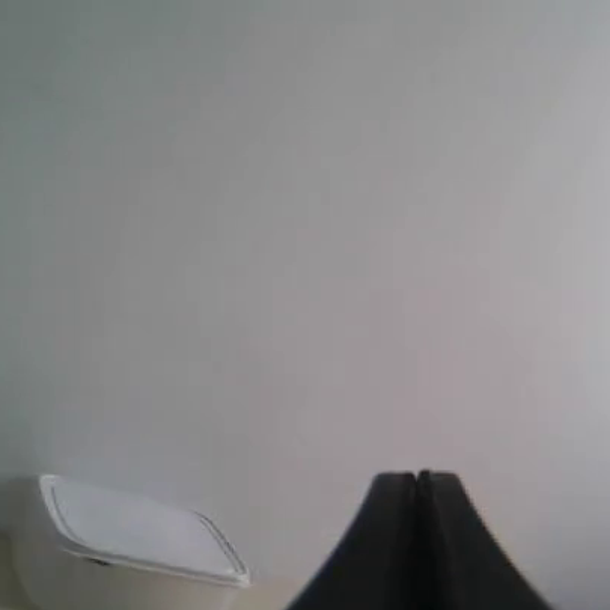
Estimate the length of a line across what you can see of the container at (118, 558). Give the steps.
Real size ≈ 19.6 cm
Edges: (14, 536), (239, 589)
Size in pixels = sqrt((239 - 14)^2 + (589 - 536)^2) = 231 px
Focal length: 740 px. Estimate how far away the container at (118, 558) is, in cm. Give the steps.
Depth = focal length * real size / size in pixels = 740 * 19.6 / 231 = 62.8 cm
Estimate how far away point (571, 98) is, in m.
0.846
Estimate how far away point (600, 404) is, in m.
1.060
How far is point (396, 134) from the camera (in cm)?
74.8
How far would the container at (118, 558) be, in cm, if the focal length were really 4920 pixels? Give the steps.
Depth = focal length * real size / size in pixels = 4920 * 19.6 / 231 = 417.5 cm
